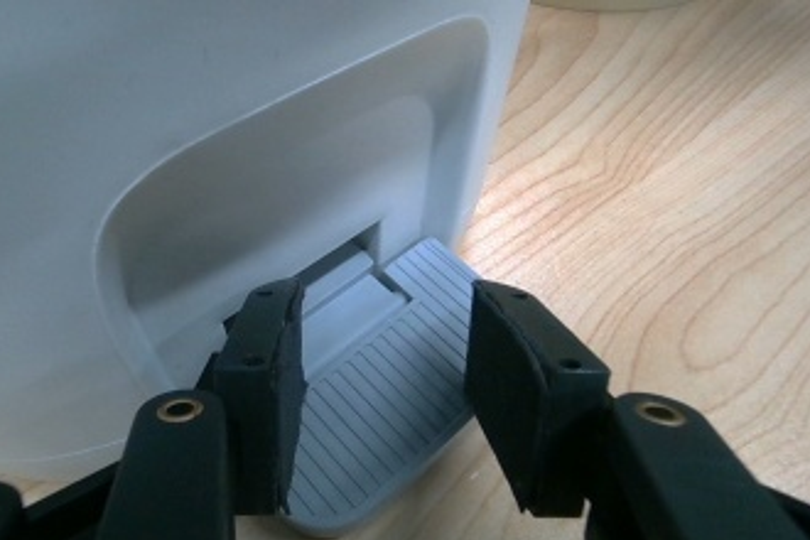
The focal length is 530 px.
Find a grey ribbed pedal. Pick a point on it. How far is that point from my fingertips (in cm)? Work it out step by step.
Where the fingertips would meet: pixel (379, 330), depth ≈ 11.4 cm
Grey ribbed pedal: pixel (386, 411), depth ≈ 9.7 cm
Forward = object depth − fingertip depth = 9.7 − 11.4 = -1.7 cm
Right of the fingertips ≈ 0.0 cm
Down from the fingertips ≈ 1.4 cm
Total distance = √(forward² + right² + down²) = √((-1.7)² + 0.0² + 1.4²) = 2.2 cm
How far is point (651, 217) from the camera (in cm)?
15.6
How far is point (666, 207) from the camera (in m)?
0.158
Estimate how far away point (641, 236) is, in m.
0.151
